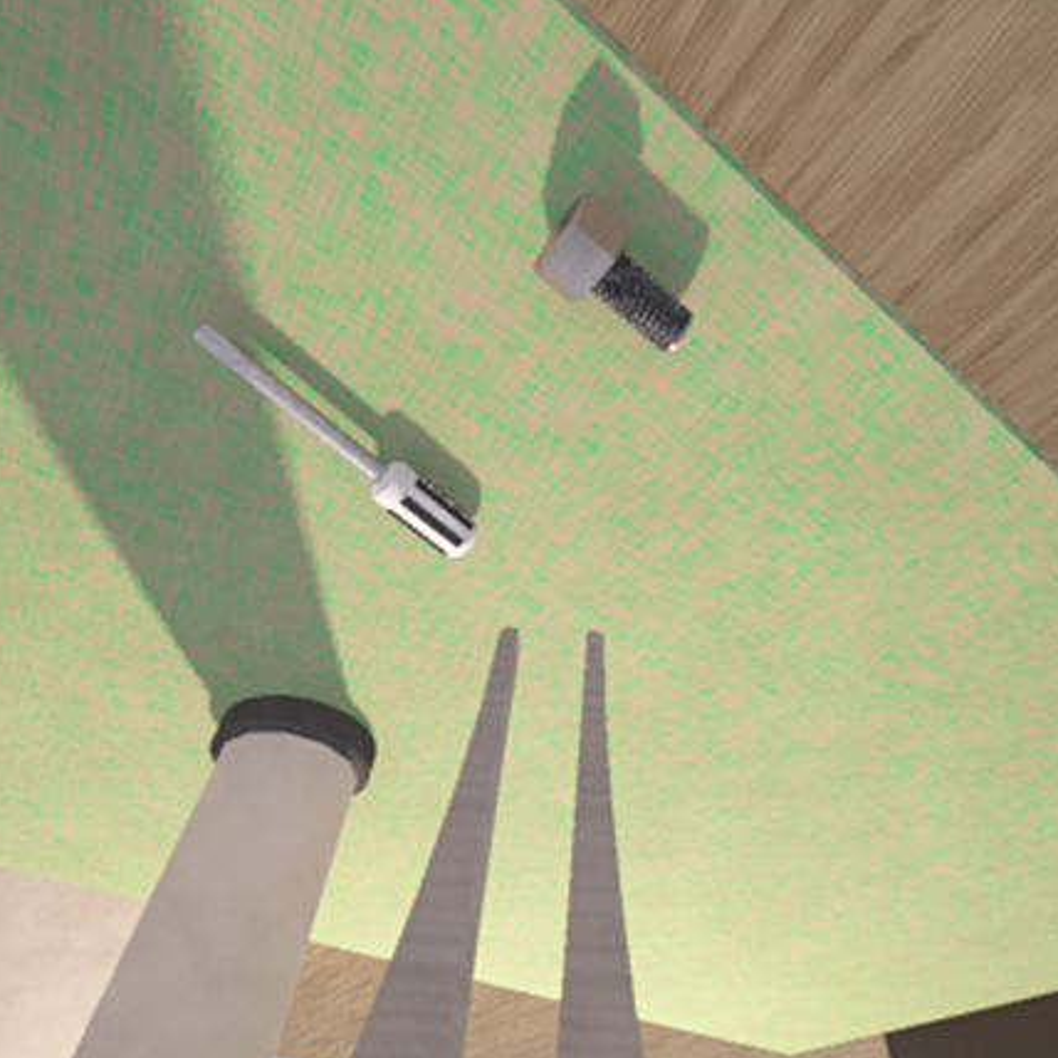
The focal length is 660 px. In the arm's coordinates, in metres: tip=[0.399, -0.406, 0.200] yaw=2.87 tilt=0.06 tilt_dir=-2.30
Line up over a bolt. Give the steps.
Bolt: at (596, 270)
Spot straight below the gripper: (578, 336)
Error right in the picture ≈ 0.006 m
Error up in the picture ≈ 0.030 m
Picture right, in the arm's axes = (cos(yaw), sin(yaw)) = (cos(2.87), sin(2.87)) = (-0.963, 0.268)
Picture up, in the arm's axes = (-sin(yaw), cos(yaw)) = (-0.268, -0.963)
Move = error right × picture right + error up × picture up = 0.006 × (-0.963, 0.268) + 0.030 × (-0.268, -0.963) = (-0.014, -0.027) m
Goal = tip + move = (0.399, -0.406) + (-0.014, -0.027) = (0.385, -0.433) m
Distance to move = √((-0.014)² + (-0.027)²) = 0.030 m
Lined up before moving (within 0.02 m)? 0.030 ≥ 0.02, so no
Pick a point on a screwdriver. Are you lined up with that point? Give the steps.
Screwdriver: at (391, 478)
Spot straight below the gripper: (578, 336)
Error right in the picture ≈ -0.070 m
Error up in the picture ≈ -0.050 m
Picture right, in the arm's axes = (cos(yaw), sin(yaw)) = (cos(2.87), sin(2.87)) = (-0.963, 0.268)
Picture up, in the arm's axes = (-sin(yaw), cos(yaw)) = (-0.268, -0.963)
Move = error right × picture right + error up × picture up = -0.070 × (-0.963, 0.268) + (-0.050) × (-0.268, -0.963) = (0.081, 0.029) m
Goal = tip + move = (0.399, -0.406) + (0.081, 0.029) = (0.480, -0.377) m
Distance to move = √(0.081² + 0.029²) = 0.086 m
Lined up (within 0.02 m)? 0.086 ≥ 0.02, so no
